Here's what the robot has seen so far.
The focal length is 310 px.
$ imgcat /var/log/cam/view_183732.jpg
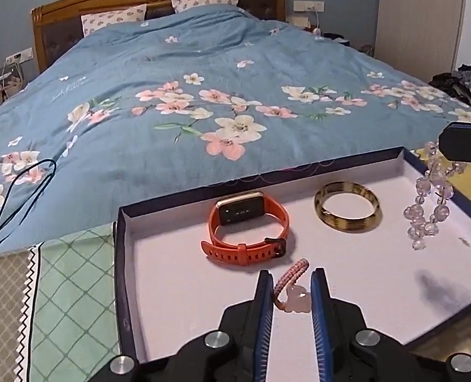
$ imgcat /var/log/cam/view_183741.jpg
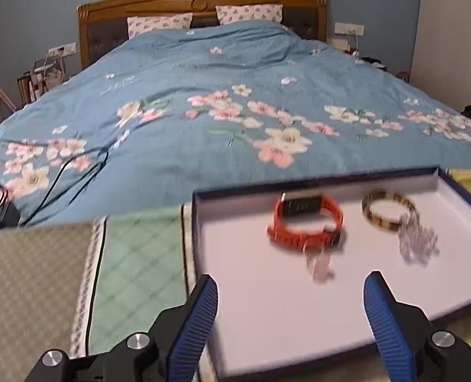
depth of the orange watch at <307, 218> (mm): 304
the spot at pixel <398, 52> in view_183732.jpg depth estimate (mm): 2029
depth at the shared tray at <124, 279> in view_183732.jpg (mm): 210
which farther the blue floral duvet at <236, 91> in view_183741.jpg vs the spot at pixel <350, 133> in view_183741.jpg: blue floral duvet at <236, 91> in view_183741.jpg
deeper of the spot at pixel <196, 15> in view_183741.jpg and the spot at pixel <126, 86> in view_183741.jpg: spot at pixel <196, 15> in view_183741.jpg
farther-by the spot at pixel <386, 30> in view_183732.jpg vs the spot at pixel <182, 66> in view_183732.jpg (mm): 1146
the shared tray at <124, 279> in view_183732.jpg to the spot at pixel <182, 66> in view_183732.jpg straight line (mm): 867
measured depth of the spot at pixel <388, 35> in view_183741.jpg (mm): 2109
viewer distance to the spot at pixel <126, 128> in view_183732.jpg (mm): 546
